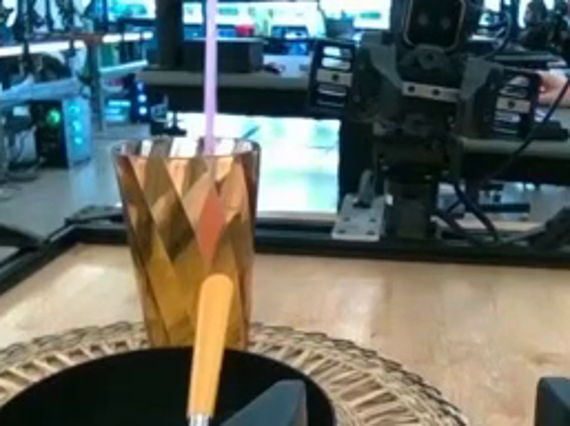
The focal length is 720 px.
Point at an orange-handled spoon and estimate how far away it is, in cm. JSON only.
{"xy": [218, 289], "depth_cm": 41.7}
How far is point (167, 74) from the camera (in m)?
1.20
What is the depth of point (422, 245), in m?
0.76
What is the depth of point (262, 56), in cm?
125.2
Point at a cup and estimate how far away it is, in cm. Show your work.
Pixel: (189, 180)
Endpoints: (129, 241), (253, 245)
Span in pixels = √((253 - 129)² + (245 - 241)²) = 124 px
Actual span ≈ 7.5 cm
Distance = focal length × actual span / span in pixels = 720 × 7.5 / 124 = 43.5 cm
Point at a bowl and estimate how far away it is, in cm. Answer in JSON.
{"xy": [100, 416], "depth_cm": 38.0}
